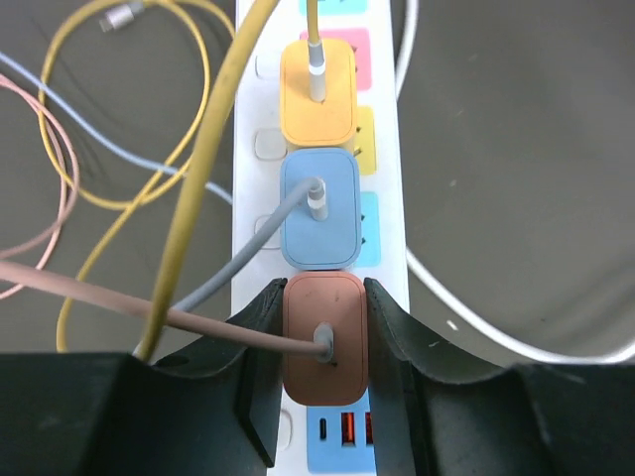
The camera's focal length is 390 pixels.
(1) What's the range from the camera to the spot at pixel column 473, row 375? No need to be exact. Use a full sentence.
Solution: The estimated depth of the spot at pixel column 473, row 375 from the camera is 0.06 m.
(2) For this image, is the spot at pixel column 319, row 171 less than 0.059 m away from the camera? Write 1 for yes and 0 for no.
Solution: 0
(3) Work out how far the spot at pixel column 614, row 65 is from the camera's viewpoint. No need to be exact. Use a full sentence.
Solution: The range from the camera to the spot at pixel column 614, row 65 is 0.24 m.
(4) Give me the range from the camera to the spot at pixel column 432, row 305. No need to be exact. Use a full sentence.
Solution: The camera is separated from the spot at pixel column 432, row 305 by 0.24 m.
